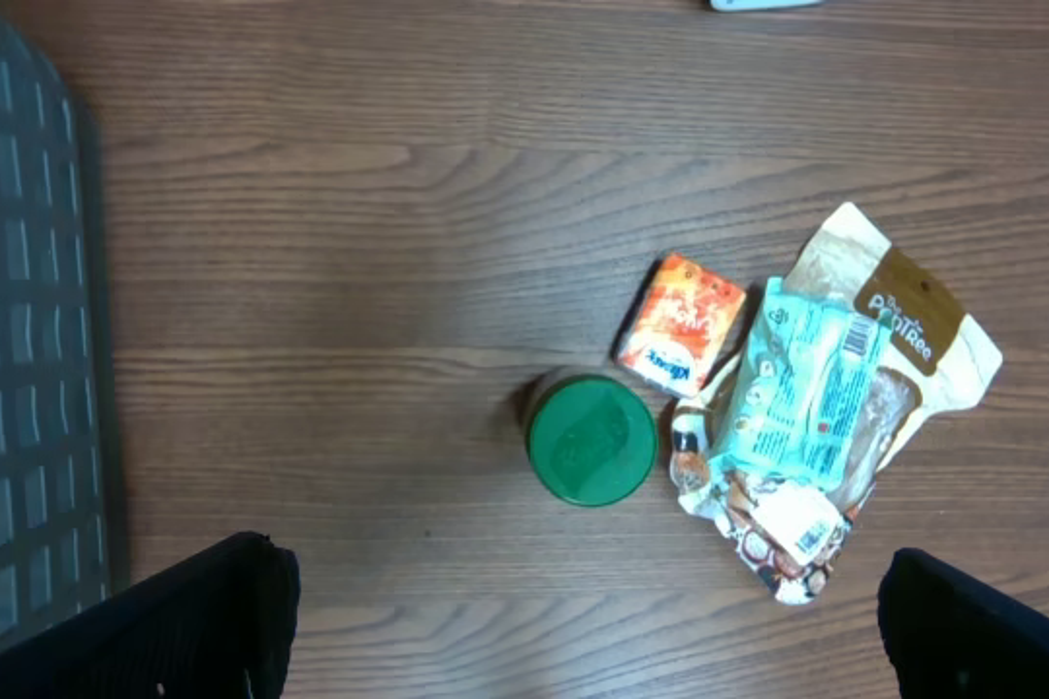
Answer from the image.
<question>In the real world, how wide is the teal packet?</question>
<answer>7.3 cm</answer>
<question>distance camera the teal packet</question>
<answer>37.2 cm</answer>
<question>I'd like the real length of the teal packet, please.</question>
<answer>10.9 cm</answer>
